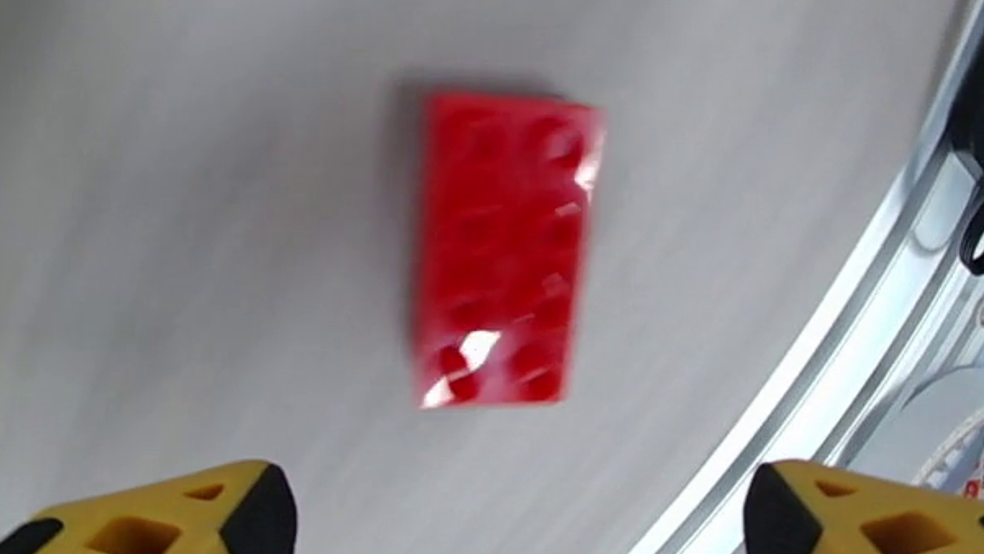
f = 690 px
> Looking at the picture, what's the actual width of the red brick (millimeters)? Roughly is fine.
31 mm.
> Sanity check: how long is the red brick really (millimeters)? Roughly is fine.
59 mm.
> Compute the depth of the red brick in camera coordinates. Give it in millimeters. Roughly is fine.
126 mm.
